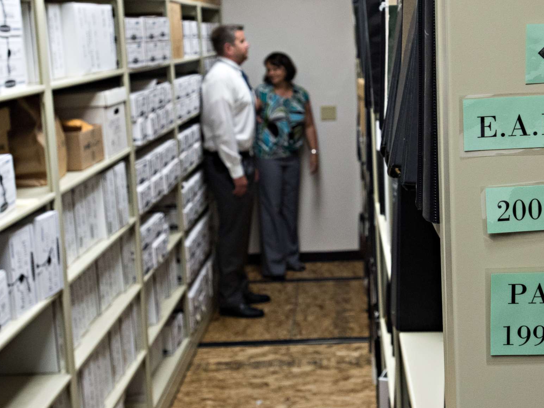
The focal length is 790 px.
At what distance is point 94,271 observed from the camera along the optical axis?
2.98m

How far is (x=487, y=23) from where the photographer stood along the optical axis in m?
0.75

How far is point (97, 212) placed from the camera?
9.78 ft

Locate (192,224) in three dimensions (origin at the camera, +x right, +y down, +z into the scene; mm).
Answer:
(-470, 126, 4771)

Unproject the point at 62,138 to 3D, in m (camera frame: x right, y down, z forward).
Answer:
(-0.68, -0.21, 2.65)

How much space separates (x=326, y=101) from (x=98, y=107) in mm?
3197

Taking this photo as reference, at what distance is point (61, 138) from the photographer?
263 centimetres

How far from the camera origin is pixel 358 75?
14.3 ft

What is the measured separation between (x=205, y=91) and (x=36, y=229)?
103 inches

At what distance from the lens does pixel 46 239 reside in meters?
2.38

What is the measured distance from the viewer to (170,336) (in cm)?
409

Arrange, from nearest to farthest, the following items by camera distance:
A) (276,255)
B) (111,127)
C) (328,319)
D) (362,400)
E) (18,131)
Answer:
1. (18,131)
2. (111,127)
3. (362,400)
4. (328,319)
5. (276,255)

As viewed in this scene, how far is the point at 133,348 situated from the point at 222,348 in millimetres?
1186

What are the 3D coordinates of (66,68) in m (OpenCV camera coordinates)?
(-0.69, -0.46, 2.77)

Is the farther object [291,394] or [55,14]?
[291,394]

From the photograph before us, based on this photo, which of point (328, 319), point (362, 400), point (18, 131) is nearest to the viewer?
point (18, 131)

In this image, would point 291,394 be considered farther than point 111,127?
Yes

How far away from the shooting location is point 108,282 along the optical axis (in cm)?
316

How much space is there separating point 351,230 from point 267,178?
85cm

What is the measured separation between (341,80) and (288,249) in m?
1.34

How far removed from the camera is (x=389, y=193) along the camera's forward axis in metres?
1.91

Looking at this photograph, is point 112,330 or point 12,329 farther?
point 112,330

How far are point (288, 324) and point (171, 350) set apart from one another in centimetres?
95
